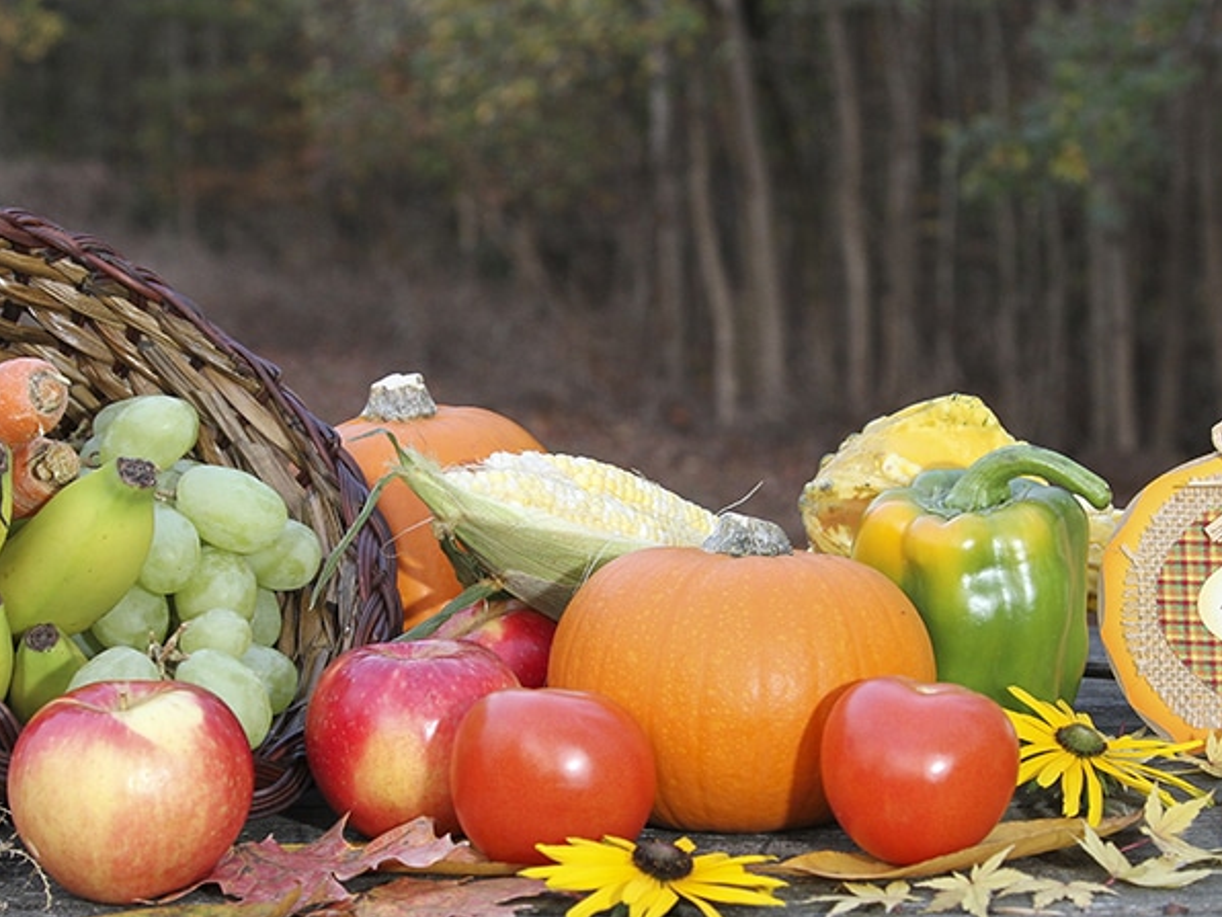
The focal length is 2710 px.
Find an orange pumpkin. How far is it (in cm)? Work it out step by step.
Location: (737, 667)
Endpoints: (548, 675), (929, 659)
Apparent span = √((929 − 548)² + (675 − 659)²) = 381 px
Actual span ≈ 12.8 cm
Distance = focal length × actual span ÷ apparent span = 2710 × 12.8 ÷ 381 = 91.0 cm
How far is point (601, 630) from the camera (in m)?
0.925
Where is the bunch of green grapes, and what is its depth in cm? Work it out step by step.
Location: (204, 571)
Endpoints: (158, 394), (253, 743)
Apparent span = √((253 − 158)² + (743 − 394)²) = 362 px
Actual span ≈ 12.8 cm
Distance = focal length × actual span ÷ apparent span = 2710 × 12.8 ÷ 362 = 95.8 cm
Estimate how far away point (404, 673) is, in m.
0.899
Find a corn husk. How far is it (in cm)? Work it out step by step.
Location: (546, 520)
Endpoints: (398, 474), (714, 528)
Apparent span = √((714 − 398)² + (528 − 474)²) = 321 px
Actual span ≈ 11.8 cm
Distance = focal length × actual span ÷ apparent span = 2710 × 11.8 ÷ 321 = 99.6 cm
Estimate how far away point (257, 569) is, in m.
0.986
